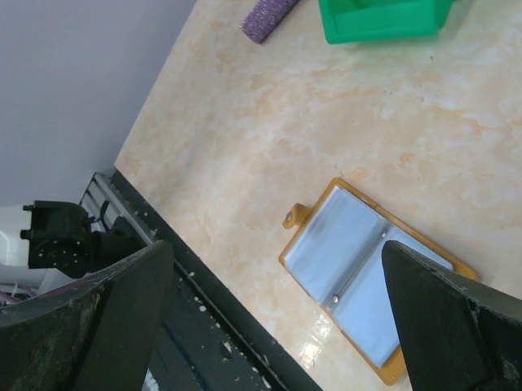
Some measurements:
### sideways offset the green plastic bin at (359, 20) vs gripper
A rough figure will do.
8 cm right

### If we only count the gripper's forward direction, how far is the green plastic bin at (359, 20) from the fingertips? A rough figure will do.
about 27 cm

